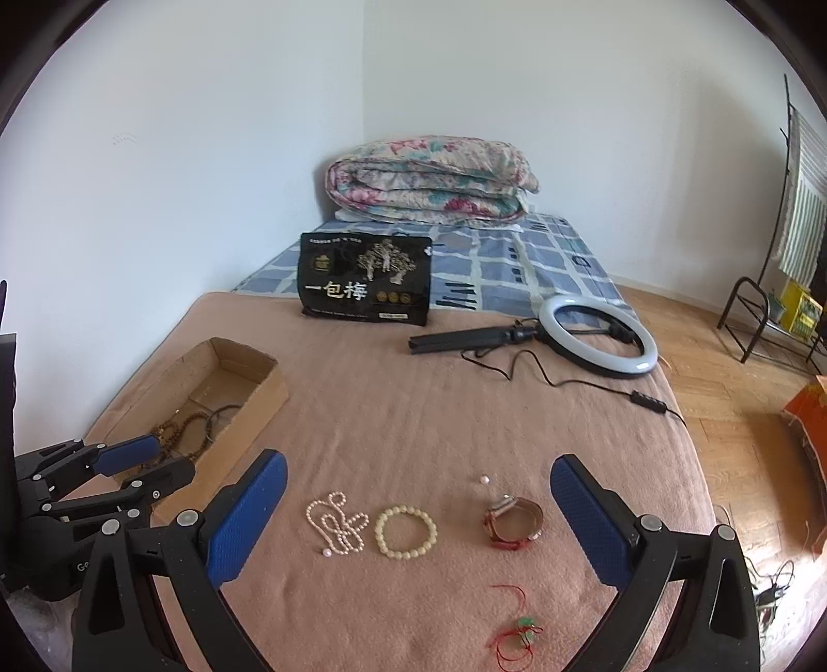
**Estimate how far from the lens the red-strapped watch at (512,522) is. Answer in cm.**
28.7 centimetres

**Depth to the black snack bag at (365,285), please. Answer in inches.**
20.9 inches

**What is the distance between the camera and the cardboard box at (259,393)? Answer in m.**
0.346 metres

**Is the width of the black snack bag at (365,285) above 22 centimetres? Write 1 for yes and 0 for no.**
0

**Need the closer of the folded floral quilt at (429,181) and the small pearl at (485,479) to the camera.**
the small pearl

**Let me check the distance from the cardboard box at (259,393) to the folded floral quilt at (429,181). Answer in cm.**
94.0 centimetres

